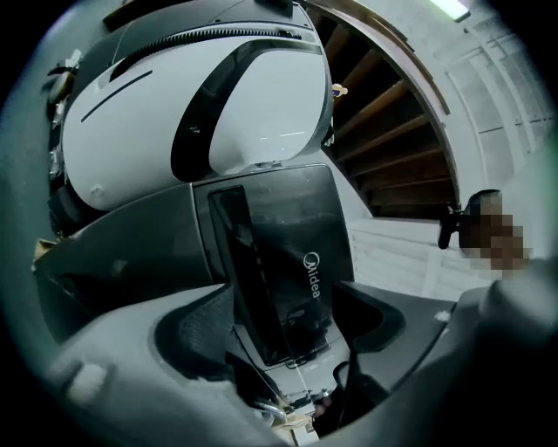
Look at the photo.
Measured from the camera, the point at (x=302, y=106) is 269 millimetres away.
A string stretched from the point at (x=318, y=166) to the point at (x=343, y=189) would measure 1792 millimetres.
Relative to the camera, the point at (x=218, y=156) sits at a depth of 306 millimetres.
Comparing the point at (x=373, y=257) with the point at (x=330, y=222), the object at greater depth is the point at (x=373, y=257).
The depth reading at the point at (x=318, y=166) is 125 millimetres.
